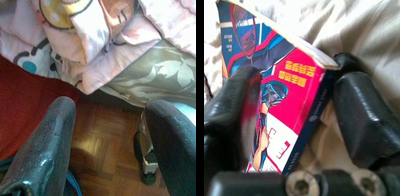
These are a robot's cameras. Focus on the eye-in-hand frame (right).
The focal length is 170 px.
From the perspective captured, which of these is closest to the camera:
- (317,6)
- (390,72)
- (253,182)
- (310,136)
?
(253,182)

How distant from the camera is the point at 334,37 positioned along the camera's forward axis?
3.48 inches

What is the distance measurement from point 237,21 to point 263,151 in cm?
12.9

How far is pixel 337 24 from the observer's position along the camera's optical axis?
0.087 meters

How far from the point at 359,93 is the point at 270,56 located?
7.8 centimetres

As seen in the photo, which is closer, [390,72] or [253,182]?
[253,182]

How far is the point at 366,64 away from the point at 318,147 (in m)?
0.066

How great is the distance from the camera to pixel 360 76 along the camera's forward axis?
7.7 cm

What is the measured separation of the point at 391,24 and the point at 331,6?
0.036 m

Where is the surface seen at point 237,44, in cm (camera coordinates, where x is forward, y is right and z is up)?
(16.8, -6.9, 5.7)

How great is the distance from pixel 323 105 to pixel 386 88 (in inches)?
1.34

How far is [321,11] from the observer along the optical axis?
3.76 inches

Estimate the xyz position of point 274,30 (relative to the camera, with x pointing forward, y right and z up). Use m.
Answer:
(0.118, -0.021, 0.050)

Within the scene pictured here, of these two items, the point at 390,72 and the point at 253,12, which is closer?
the point at 390,72

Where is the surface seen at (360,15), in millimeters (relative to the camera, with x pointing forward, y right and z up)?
(78, 28, 39)

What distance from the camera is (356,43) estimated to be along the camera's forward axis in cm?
8.3

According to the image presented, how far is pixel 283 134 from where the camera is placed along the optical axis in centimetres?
12.1

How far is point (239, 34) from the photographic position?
0.160m

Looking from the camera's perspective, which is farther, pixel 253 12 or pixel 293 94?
pixel 253 12

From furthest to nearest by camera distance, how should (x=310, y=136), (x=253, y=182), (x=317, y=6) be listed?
1. (x=310, y=136)
2. (x=317, y=6)
3. (x=253, y=182)

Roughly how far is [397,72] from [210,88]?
0.308m

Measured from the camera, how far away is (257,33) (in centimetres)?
13.5

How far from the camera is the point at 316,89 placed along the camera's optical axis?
3.51 inches
